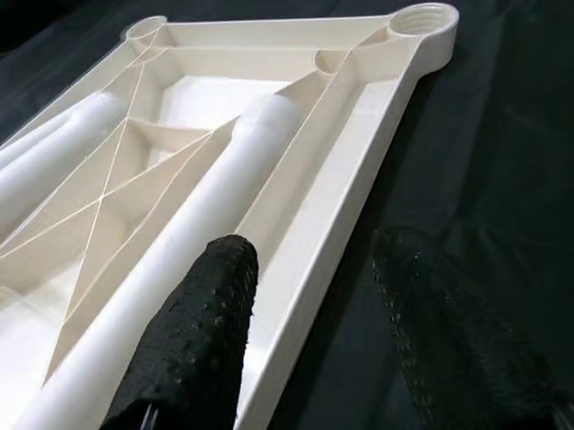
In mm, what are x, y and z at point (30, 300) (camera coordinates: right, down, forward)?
(-157, 52, 220)

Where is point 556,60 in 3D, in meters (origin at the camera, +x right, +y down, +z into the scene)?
(0.171, -0.098, 0.233)

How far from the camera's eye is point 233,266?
0.079m

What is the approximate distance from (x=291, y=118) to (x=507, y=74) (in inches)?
5.84

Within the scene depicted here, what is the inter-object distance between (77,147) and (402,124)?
22.8 cm

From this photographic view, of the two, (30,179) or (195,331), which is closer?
(195,331)

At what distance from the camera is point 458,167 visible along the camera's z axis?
0.209 meters

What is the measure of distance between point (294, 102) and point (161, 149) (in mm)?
109

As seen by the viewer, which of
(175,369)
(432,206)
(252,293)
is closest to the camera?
(175,369)

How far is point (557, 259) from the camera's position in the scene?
16.7 centimetres

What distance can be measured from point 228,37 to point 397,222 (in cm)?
24.6

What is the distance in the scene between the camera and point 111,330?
0.146 m

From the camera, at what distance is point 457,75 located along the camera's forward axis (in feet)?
0.827

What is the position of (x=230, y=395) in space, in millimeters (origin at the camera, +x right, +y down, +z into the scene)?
(-11, 34, 67)

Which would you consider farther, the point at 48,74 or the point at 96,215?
the point at 48,74

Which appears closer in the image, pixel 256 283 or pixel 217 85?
pixel 256 283

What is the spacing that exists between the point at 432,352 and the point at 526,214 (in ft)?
0.489

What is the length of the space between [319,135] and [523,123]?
0.119 meters

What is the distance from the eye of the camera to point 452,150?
21.7 centimetres

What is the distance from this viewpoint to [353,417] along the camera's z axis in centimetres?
15.1

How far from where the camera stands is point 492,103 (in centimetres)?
22.8

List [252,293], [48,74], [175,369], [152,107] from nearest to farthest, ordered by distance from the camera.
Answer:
[175,369] → [252,293] → [152,107] → [48,74]

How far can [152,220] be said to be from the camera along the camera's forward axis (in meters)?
0.198
